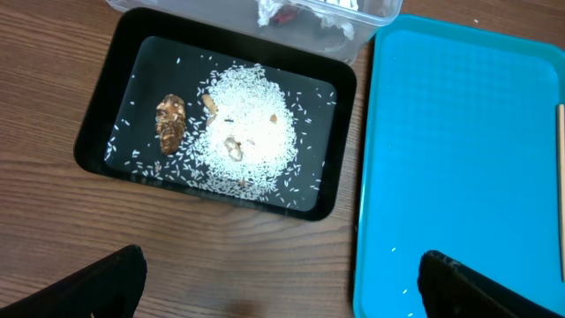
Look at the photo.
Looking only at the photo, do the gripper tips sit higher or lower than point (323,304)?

Higher.

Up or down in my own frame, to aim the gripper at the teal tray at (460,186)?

Down.

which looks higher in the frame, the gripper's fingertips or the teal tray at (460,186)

The teal tray at (460,186).

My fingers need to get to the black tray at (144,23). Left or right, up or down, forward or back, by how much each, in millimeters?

158mm to the left, 69mm up, 287mm forward.

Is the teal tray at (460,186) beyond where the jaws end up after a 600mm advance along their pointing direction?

No.

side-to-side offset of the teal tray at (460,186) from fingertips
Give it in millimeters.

229mm to the right.

